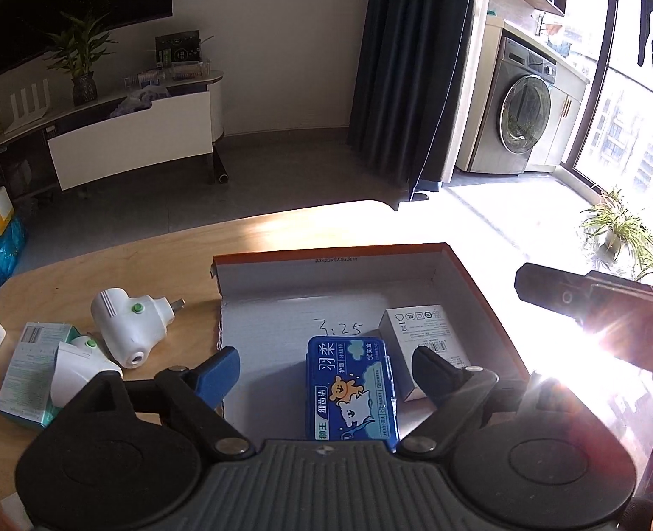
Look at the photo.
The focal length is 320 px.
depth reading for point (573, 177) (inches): 72.1
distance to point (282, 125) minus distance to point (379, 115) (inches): 10.0
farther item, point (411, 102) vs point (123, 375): point (411, 102)
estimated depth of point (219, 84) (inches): 40.4
